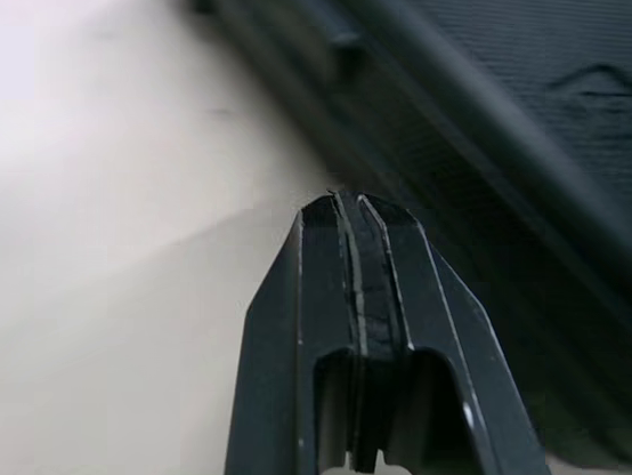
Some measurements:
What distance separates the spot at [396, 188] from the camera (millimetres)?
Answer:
107 millimetres
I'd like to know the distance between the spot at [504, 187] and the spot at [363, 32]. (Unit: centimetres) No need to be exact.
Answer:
5 centimetres
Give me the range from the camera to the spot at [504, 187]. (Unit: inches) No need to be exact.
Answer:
3 inches
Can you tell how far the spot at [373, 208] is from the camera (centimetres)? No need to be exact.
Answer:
8 centimetres
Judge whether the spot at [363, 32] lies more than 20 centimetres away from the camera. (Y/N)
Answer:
N
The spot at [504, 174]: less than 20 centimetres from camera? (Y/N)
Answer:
Y
